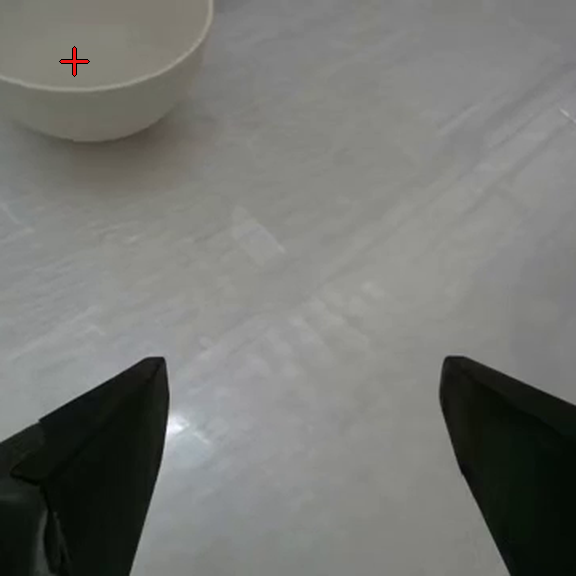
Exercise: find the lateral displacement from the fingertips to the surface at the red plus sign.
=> 5.1 in left to line up with the surface at the red plus sign.
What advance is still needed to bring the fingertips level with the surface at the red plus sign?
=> 10.5 in.
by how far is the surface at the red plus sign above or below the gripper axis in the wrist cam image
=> Estimate: 3.3 in up.
